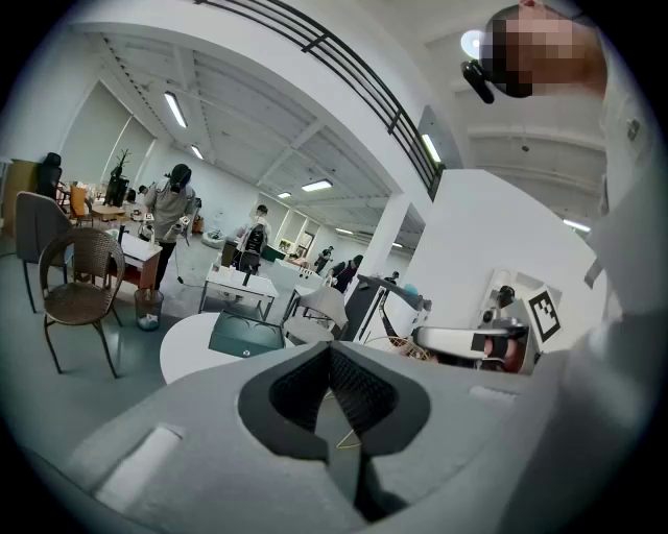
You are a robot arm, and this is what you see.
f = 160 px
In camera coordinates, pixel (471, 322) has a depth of 1676 mm.
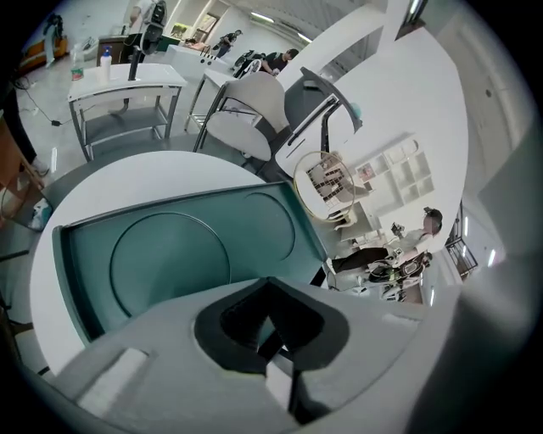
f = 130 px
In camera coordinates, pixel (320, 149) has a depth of 1012 mm.
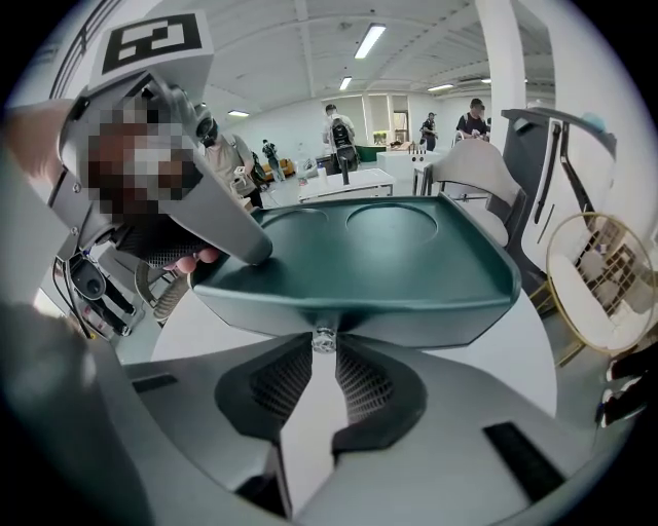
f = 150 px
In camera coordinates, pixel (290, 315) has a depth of 111 mm.
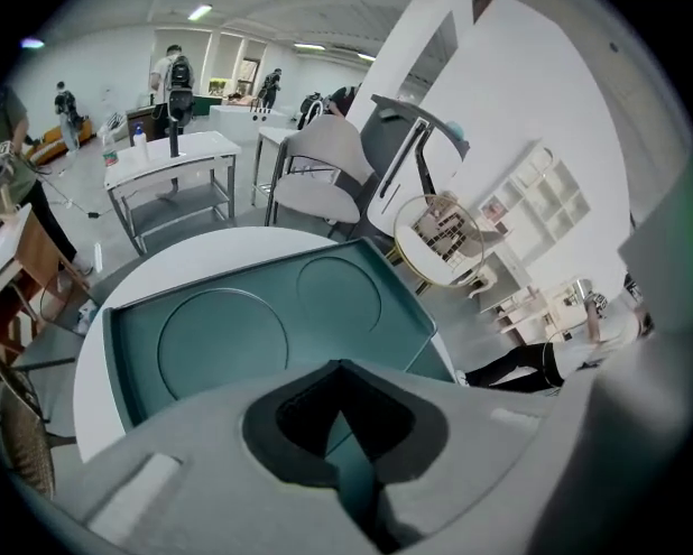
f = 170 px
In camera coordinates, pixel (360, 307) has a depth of 149 mm.
